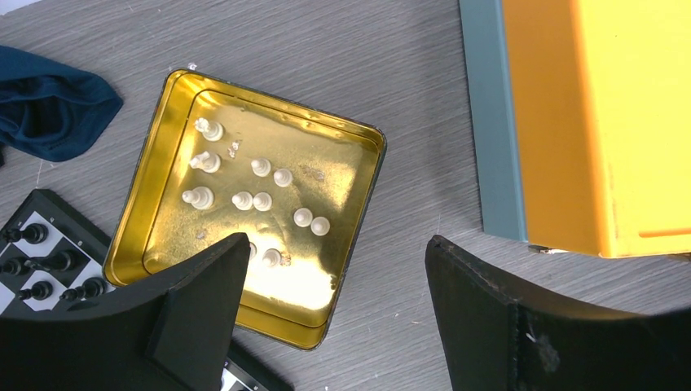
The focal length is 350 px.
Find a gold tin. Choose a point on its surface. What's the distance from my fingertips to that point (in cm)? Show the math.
Where the fingertips would meet: at (334, 242), depth ~ 14.9 cm
Gold tin: at (167, 106), depth ~ 26.8 cm
Forward = object depth - fingertip depth = 26.8 - 14.9 = 11.9 cm
Right of the fingertips ~ -13.0 cm
Down from the fingertips ~ -9.0 cm
Straight-line distance = sqrt(forward**2 + right**2 + down**2) = sqrt(11.9**2 + (-13.0)**2 + (-9.0)**2) = 19.8 cm
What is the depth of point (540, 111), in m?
0.195
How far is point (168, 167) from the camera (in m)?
0.302
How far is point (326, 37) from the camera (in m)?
0.310
